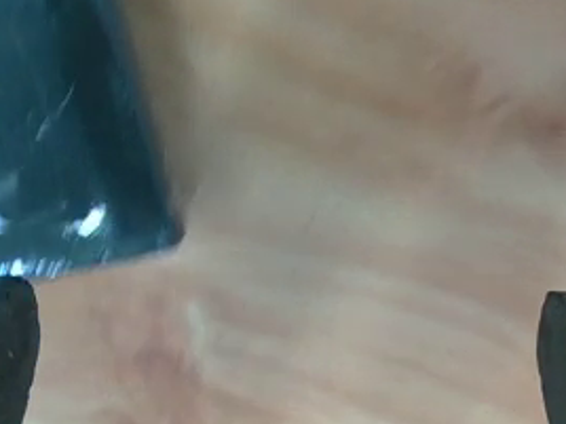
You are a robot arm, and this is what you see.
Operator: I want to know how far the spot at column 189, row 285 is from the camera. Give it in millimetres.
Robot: around 205 millimetres
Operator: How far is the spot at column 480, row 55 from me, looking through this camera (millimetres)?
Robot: around 189 millimetres
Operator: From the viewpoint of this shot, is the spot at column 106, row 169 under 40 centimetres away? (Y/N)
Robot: Y
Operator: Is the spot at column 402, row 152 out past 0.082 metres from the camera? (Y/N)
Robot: Y
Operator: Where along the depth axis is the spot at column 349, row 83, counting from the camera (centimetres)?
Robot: around 19.0 centimetres
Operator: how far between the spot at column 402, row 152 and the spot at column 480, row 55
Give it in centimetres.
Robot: around 2.6 centimetres
